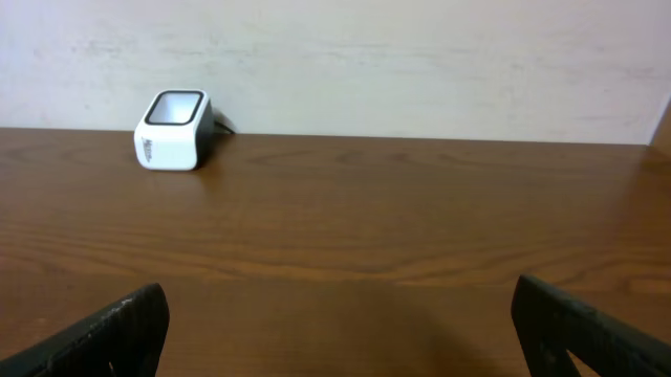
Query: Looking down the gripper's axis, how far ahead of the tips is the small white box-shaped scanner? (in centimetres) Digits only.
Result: 38.8
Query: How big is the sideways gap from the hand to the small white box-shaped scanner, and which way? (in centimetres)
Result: 22.0 to the left
